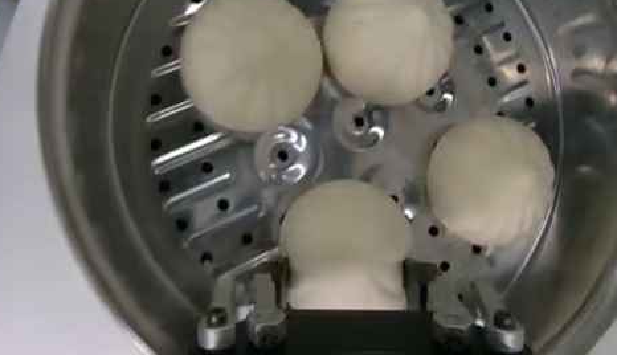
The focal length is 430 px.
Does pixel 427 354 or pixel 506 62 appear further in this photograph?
pixel 506 62

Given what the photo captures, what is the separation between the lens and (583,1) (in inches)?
9.66

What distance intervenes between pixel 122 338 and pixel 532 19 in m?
0.398

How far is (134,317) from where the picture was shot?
0.585 feet

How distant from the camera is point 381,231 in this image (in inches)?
9.18

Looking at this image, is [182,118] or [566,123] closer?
[182,118]

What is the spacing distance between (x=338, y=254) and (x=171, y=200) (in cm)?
9.5

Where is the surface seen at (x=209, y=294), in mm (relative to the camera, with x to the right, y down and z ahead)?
(-53, 63, 237)

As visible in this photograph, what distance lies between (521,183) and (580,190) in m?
0.062

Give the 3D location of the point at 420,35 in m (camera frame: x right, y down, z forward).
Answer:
(0.060, -0.076, 0.228)

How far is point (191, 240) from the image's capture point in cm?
24.1

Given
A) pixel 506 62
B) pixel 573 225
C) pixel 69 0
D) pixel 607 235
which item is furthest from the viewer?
pixel 506 62

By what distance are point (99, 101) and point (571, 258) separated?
10.57 inches

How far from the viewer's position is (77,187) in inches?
6.79

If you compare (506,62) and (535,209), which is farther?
(506,62)

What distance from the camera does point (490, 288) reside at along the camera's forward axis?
0.570 ft

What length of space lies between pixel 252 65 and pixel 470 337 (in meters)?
0.154

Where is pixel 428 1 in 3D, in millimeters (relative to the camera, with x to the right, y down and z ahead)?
(65, -95, 230)

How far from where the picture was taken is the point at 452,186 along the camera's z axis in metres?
0.244

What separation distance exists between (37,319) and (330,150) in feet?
0.932

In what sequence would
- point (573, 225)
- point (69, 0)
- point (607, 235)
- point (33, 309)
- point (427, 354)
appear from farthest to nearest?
point (33, 309), point (573, 225), point (607, 235), point (69, 0), point (427, 354)

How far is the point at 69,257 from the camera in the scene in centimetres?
36.6

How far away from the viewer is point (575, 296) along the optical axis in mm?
225
